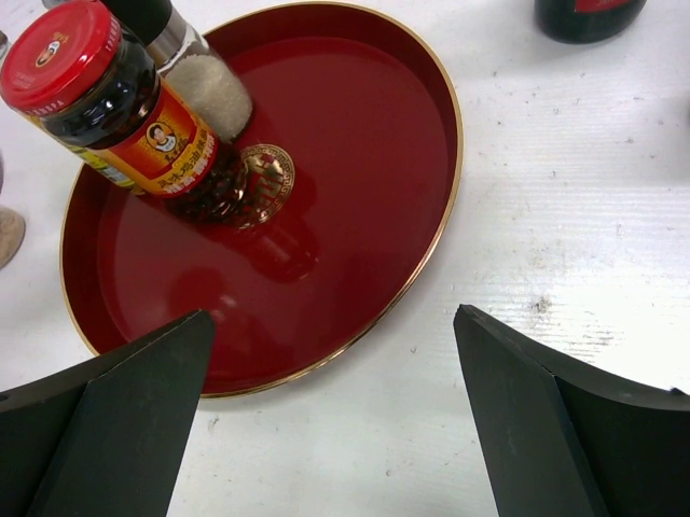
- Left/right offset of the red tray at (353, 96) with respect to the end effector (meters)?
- 0.011 m right.
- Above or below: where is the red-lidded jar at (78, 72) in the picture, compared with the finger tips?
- The red-lidded jar at (78, 72) appears above the finger tips in the picture.
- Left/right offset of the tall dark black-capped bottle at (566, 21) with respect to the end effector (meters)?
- 0.141 m right.
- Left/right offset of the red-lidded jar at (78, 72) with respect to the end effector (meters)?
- 0.114 m left.
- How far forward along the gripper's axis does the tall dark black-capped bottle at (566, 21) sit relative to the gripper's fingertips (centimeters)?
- Roughly 19.7 cm ahead of the tips.
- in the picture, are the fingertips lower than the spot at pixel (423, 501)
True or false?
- False.
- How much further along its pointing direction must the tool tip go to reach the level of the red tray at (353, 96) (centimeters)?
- About 20.8 cm.
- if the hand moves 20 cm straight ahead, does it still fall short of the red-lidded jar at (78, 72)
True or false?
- false
